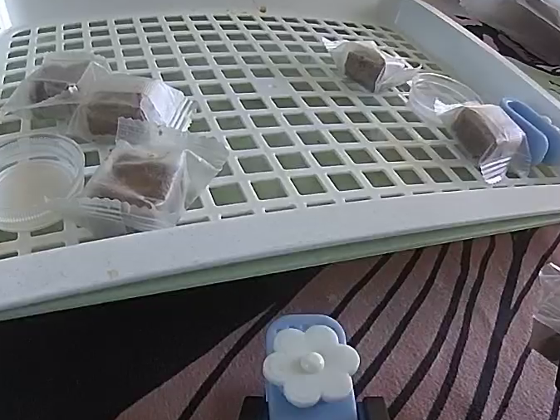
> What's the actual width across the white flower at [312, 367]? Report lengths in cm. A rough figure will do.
2 cm
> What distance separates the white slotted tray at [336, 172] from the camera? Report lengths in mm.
200 mm
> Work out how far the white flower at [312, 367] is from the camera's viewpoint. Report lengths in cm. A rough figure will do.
12 cm
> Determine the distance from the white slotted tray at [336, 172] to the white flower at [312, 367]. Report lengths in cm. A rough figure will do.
11 cm
